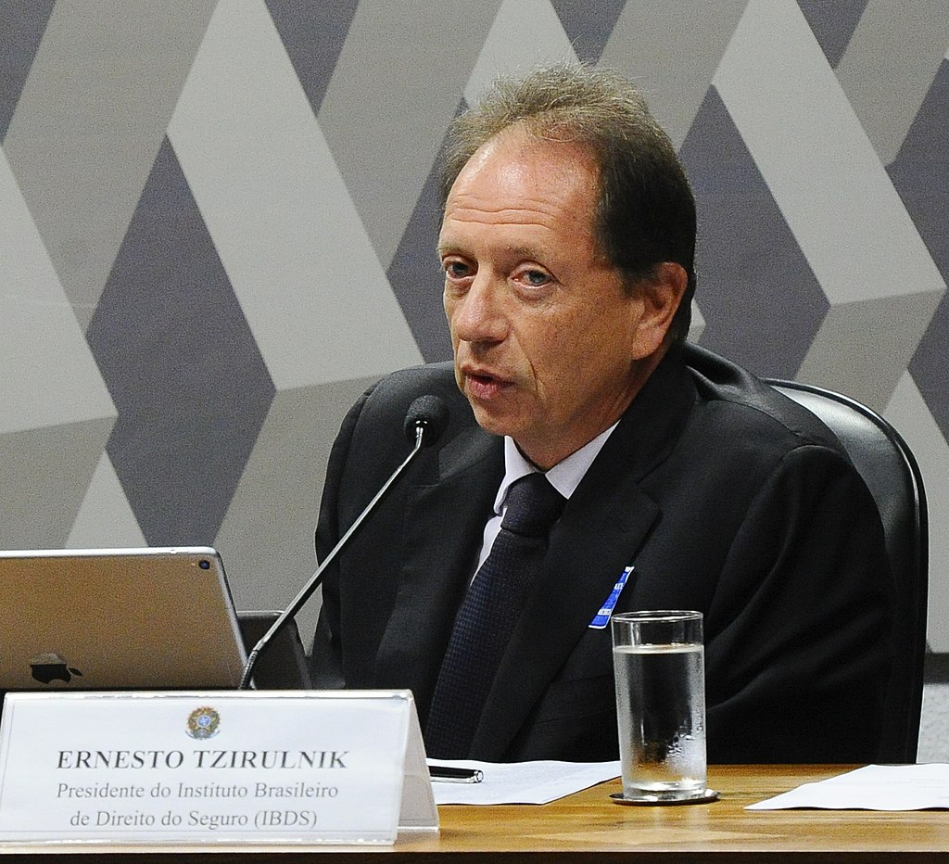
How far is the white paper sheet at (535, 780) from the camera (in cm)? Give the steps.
Edges: (430, 775), (618, 777)
Real size across the line of sight: about 13.9 cm
Size in the image = sqrt((618 - 430)^2 + (777 - 775)^2) = 188 px
Focal length: about 6370 px
Distance = focal length * real size / size in the image = 6370 * 13.9 / 188 = 471.0 cm
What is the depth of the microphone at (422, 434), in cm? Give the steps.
Edges: (439, 398), (246, 690)
Real size across the line of sight: about 28.1 cm
Size in the image = sqrt((439 - 246)^2 + (690 - 398)^2) = 350 px
Distance = focal length * real size / size in the image = 6370 * 28.1 / 350 = 511.4 cm
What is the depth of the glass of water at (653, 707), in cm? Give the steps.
Edges: (657, 611), (664, 802)
Real size across the line of sight: about 13.8 cm
Size in the image = sqrt((664 - 657)^2 + (802 - 611)^2) = 191 px
Distance = focal length * real size / size in the image = 6370 * 13.8 / 191 = 460.2 cm
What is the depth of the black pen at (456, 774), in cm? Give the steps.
Edges: (429, 772), (483, 777)
Real size across the line of sight: about 4.1 cm
Size in the image = sqrt((483 - 429)^2 + (777 - 772)^2) = 54 px
Distance = focal length * real size / size in the image = 6370 * 4.1 / 54 = 483.6 cm
